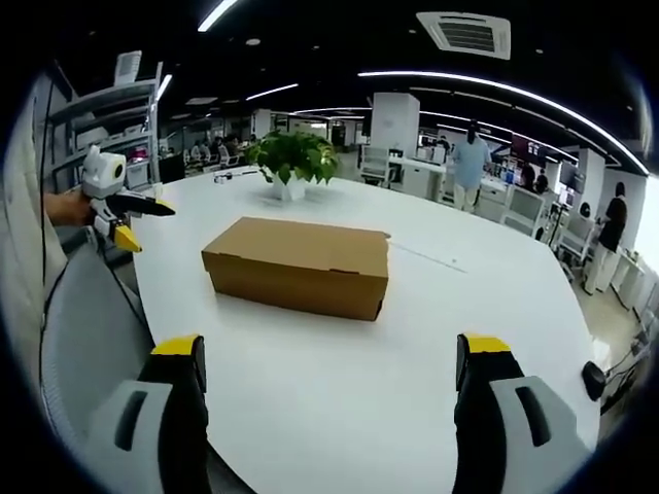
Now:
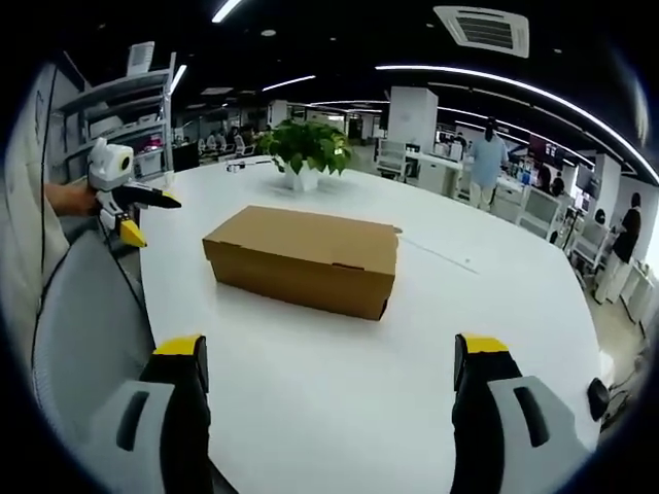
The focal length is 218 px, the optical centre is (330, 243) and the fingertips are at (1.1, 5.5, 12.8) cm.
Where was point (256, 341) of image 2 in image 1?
[258, 346]
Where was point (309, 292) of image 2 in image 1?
[306, 298]
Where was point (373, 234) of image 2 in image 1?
[364, 240]
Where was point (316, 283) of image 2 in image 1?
[313, 289]
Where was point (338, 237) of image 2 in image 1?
[332, 244]
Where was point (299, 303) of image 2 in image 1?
[296, 308]
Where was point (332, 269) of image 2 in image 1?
[328, 274]
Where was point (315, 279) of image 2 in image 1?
[311, 285]
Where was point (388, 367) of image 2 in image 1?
[387, 364]
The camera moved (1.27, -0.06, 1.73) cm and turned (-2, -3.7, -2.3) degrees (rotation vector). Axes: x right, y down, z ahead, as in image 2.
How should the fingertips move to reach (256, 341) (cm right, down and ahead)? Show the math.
Same point in image 1: (258, 346)
Lens distortion: noticeable, but triangulation still works here
With the camera's turn undone = (258, 346) rotated by (2, 3.7, 2.3) degrees = (271, 332)
Shift in x = 271 − 256 = 15 px
Pixels from centre = 271 − 330 = -59 px
Depth = (focal length × move right − pixels from centre × move ahead) / shift = (218 × 1.27 − (-59) × 1.73) / 15 = (276.86 − (-102.07)) / 15 = 378.93 / 15 = 25.3 cm
Right of the camera ≈ -9.7 cm
Down from the camera ≈ 12.8 cm
Offset = (right, down, depth) − fingertips = (-9.7, 12.8, 25.3) − (1.1, 5.5, 12.8) = (-10.8, 7.3, 12.5) cm
Would closing now pinch that exact spot? no
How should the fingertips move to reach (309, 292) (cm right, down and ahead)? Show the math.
Same point in image 1: (306, 298)
Lens distortion: small
With the camera's turn undone = (306, 298) rotated by (2, 3.7, 2.3) degrees = (318, 289)
Shift in x = 318 − 309 = 9 px, too small to triangulate
Depth by eye ≈ 30.8 cm
Right of the camera ≈ -3.1 cm
Down from the camera ≈ 7.1 cm
Offset = (right, down, depth) − fingertips = (-3.1, 7.1, 30.8) − (1.1, 5.5, 12.8) = (-4.2, 1.6, 18.0) cm
Would closing now pinch that exact spot? no
